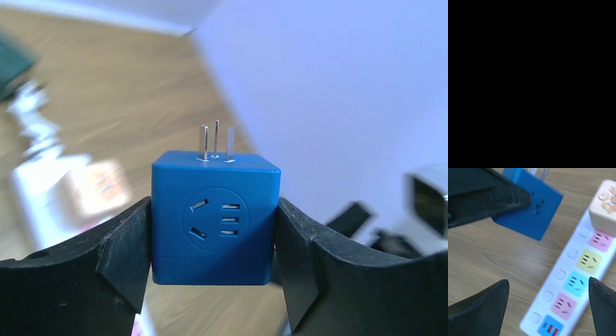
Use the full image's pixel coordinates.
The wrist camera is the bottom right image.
For alignment with the power strip at (x=567, y=286), the direction of travel is right.
The remaining forward travel before the fingers are even with the power strip at (x=567, y=286) is 2.8in.
